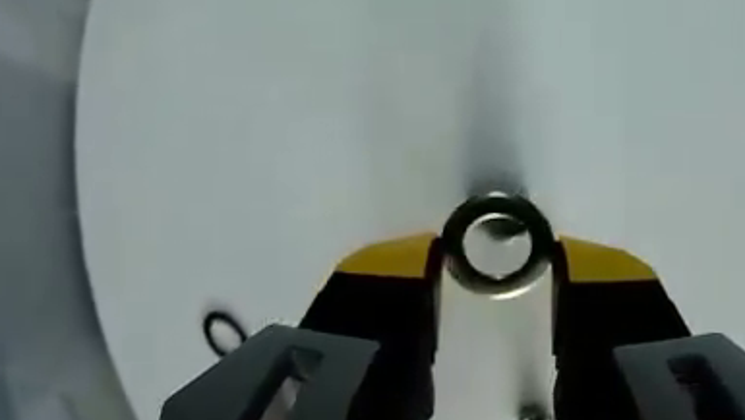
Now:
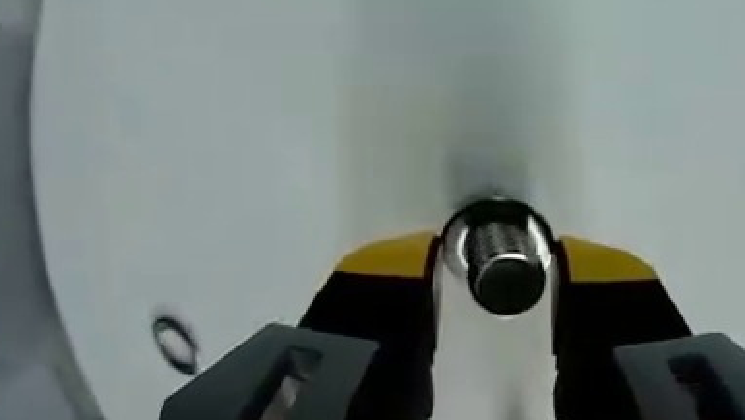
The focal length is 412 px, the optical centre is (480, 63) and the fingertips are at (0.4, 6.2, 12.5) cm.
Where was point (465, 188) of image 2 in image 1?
[466, 191]
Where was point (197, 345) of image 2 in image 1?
[245, 336]
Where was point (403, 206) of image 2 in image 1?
[412, 208]
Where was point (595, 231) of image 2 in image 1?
[590, 231]
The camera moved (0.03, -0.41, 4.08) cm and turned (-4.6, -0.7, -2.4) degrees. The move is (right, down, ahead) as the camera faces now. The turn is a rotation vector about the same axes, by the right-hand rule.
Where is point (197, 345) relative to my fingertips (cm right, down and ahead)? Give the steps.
Same point in image 1: (245, 336)
Lens distortion: too large to triangulate
Estimated depth: about 13.1 cm
Right of the camera: about -14.2 cm
Down from the camera: about 14.1 cm
From the fingertips = (right, down, depth) - fingertips = (-14.2, 14.1, 13.1) - (0.4, 6.2, 12.5) = (-14.6, 7.9, 0.6) cm
Is that point where the fingertips would close? no
